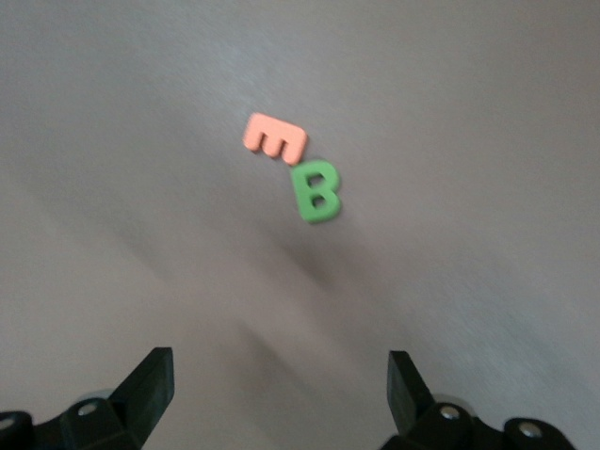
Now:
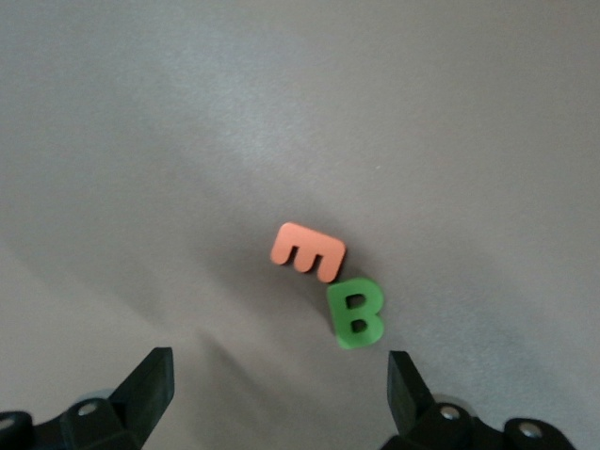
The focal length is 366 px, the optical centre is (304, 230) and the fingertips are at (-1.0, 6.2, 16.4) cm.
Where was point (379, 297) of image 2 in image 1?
[334, 176]
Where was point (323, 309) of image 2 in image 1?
[290, 190]
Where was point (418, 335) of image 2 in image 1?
[374, 216]
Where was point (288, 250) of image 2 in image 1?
[258, 138]
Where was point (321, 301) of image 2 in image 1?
[288, 184]
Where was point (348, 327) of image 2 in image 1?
[309, 203]
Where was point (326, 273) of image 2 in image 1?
[290, 156]
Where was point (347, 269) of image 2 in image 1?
[309, 155]
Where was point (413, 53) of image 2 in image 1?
out of view
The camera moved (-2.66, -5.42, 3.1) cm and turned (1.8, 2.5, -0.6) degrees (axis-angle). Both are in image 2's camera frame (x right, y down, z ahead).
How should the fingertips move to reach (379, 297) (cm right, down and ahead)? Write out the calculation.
Same point in image 1: (334, 176)
Lens distortion: small
Without the rotation = (334, 176) rotated by (-1.8, -2.5, 0.6) degrees = (318, 188)
Parallax in y = 188 - 297 = -109 px
Pixels from centre = 188 - 230 = -42 px
Depth = (focal length * move down - pixels from centre * move ahead) / parallax = (366 * (-5.42) - (-42) * 3.1) / (-109) = (-1983.72 - (-130.2)) / (-109) = -1853.52 / (-109) = 17.0 cm
Right of the camera = (x - centre x) * depth / focal length = (379 - 304) * 17.0 / 366 = 3.5 cm
Down from the camera = (y - centre y) * depth / focal length = (297 - 230) * 17.0 / 366 = 3.1 cm
Offset = (right, down, depth) - fingertips = (3.5, 3.1, 17.0) - (-1.0, 6.2, 16.4) = (4.5, -3.1, 0.6) cm
Between the fingers? no
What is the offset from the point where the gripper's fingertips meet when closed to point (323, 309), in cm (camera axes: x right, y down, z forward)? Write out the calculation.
Same point in image 1: (290, 190)
Lens distortion: small
Without the rotation = (290, 190) rotated by (-1.8, -2.5, 0.6) degrees = (274, 201)
Parallax in y = 201 - 309 = -108 px
Pixels from centre = 201 - 230 = -29 px
Depth = (focal length * move down - pixels from centre * move ahead) / parallax = (366 * (-5.42) - (-29) * 3.1) / (-108) = (-1983.72 - (-89.9)) / (-108) = -1893.82 / (-108) = 17.5 cm
Right of the camera = (x - centre x) * depth / focal length = (323 - 304) * 17.5 / 366 = 0.9 cm
Down from the camera = (y - centre y) * depth / focal length = (309 - 230) * 17.5 / 366 = 3.8 cm
Offset = (right, down, depth) - fingertips = (0.9, 3.8, 17.5) - (-1.0, 6.2, 16.4) = (1.9, -2.4, 1.1) cm
Between the fingers? no
